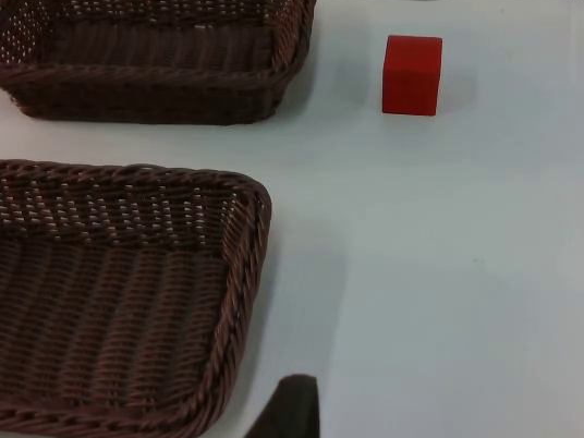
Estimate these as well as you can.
<question>Is the breadth of the red cube seen at (412, 73) smaller than 0.9 in?
(A) No (B) Yes</question>
<answer>A</answer>
<question>What's the depth of the red cube seen at (412, 73) in this frame?
(A) 22 in (B) 11 in</question>
<answer>A</answer>
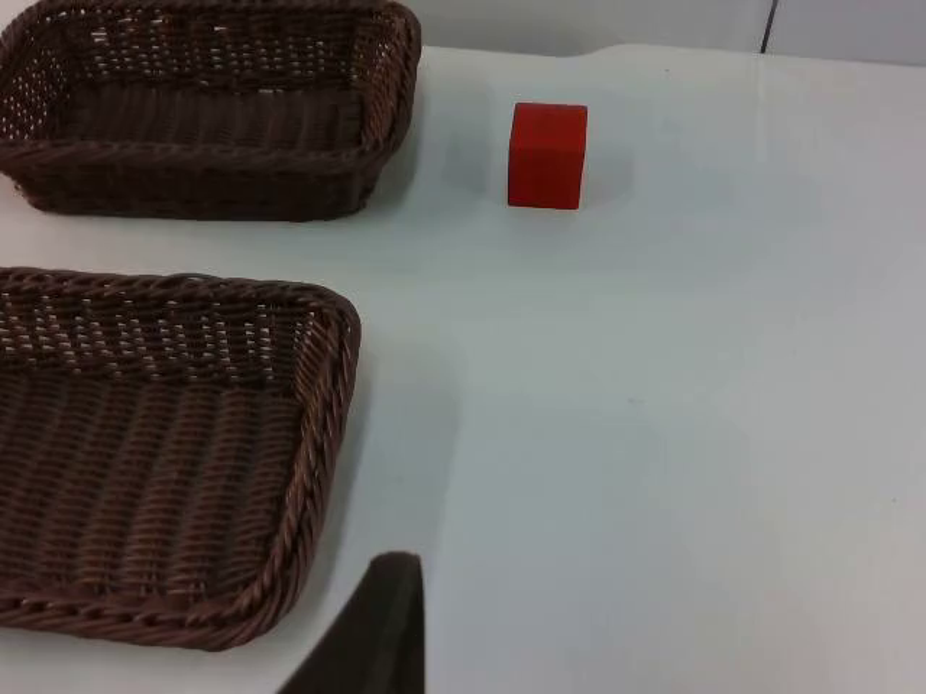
<question>What's the depth of the red cube seen at (549, 152) in this frame?
(A) 22 in (B) 5 in (C) 11 in (D) 47 in</question>
<answer>A</answer>
